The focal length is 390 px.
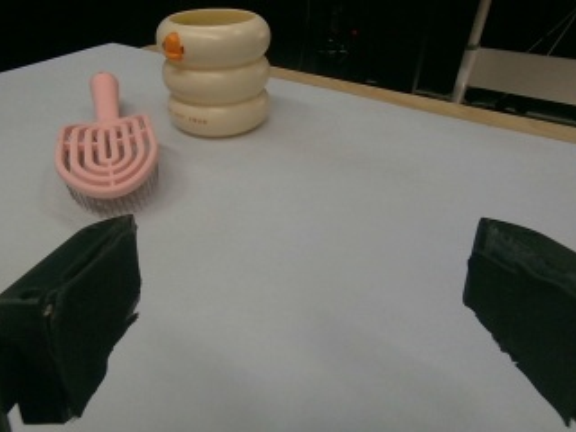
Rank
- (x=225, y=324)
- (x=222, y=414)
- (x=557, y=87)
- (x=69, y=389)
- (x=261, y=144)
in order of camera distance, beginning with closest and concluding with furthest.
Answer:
(x=69, y=389)
(x=222, y=414)
(x=225, y=324)
(x=261, y=144)
(x=557, y=87)

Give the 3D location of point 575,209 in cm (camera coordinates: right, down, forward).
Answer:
(20.3, -0.4, 29.0)

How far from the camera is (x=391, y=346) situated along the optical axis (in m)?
0.20

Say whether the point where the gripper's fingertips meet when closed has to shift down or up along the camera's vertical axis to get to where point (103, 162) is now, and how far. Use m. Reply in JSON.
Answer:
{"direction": "up", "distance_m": 0.045}

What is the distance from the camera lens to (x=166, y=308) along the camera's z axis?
0.689 ft

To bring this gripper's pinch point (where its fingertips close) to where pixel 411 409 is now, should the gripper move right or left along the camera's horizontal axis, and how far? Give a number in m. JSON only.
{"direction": "right", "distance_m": 0.051}

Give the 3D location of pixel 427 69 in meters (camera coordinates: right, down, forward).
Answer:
(0.565, -0.599, 1.632)

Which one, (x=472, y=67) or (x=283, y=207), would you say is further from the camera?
(x=472, y=67)

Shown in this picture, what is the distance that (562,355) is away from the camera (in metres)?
0.07

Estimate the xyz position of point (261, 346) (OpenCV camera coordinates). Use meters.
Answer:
(-0.013, 0.065, 0.193)

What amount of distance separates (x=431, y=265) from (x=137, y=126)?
0.798 feet

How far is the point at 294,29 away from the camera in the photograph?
1506 mm

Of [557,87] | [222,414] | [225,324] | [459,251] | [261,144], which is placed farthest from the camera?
[557,87]

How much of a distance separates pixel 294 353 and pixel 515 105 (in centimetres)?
179.9

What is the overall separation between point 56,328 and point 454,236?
0.25 metres

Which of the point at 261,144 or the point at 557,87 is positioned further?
the point at 557,87

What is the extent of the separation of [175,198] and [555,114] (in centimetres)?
180.2

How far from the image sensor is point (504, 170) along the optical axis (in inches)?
13.11

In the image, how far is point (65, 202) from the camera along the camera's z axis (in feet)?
0.94

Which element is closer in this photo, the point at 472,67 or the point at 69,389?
the point at 69,389

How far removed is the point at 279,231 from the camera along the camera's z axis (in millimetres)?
264

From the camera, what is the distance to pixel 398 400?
17.4 centimetres

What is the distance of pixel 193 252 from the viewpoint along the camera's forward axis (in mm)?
245

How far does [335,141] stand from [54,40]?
46.33 inches

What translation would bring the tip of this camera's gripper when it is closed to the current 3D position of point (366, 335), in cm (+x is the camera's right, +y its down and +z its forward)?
(3.8, 5.4, 8.8)

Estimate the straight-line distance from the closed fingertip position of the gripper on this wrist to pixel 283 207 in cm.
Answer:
17.3

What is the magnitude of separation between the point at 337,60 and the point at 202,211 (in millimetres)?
1773
